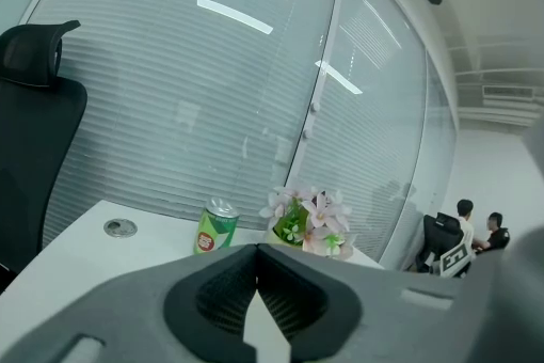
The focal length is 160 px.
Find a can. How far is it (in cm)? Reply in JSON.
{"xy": [217, 229], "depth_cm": 24.7}
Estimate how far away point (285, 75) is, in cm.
46.2
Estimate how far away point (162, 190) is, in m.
0.406
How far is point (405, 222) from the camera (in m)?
1.050
